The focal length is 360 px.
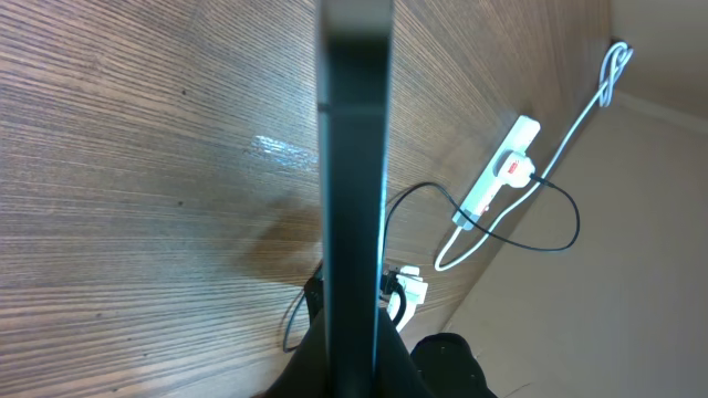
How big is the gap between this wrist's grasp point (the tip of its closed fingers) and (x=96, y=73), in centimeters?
18.6

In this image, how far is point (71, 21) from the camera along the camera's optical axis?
16.5 cm

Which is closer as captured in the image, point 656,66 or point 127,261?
point 127,261

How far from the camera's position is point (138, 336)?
0.29 metres

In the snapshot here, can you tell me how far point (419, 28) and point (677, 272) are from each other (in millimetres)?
802

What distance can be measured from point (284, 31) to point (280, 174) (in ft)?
0.36

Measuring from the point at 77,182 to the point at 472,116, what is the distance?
1.378 feet

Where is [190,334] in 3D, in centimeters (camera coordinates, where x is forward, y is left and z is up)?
(33.3, 15.3, -12.6)

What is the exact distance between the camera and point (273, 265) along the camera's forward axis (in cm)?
35.9

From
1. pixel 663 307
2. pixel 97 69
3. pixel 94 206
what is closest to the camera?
pixel 97 69

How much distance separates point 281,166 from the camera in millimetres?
296

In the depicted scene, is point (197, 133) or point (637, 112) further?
point (637, 112)

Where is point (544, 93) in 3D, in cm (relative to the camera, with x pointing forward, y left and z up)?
(58.6, -31.3, 17.5)

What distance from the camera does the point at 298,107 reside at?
276mm

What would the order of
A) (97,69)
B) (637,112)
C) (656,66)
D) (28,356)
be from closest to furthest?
(97,69) → (28,356) → (656,66) → (637,112)

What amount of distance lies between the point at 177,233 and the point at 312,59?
0.533 ft

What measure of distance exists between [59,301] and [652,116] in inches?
41.72

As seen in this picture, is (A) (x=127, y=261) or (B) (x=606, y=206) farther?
(B) (x=606, y=206)

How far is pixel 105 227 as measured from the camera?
8.91 inches

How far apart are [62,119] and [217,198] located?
108 millimetres

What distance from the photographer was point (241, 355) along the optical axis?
1.342 feet

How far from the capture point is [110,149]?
0.20m

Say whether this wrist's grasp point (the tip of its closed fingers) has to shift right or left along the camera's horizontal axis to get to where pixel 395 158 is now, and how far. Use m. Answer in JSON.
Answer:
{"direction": "right", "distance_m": 0.046}

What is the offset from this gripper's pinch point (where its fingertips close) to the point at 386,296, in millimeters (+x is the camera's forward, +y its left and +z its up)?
(255, -32, -61)

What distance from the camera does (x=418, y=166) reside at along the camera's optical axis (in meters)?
0.44

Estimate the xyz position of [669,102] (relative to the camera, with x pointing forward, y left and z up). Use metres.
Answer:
(0.756, -0.672, 0.208)

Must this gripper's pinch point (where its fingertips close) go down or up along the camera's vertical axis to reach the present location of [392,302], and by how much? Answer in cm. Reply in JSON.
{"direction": "down", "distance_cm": 6.6}
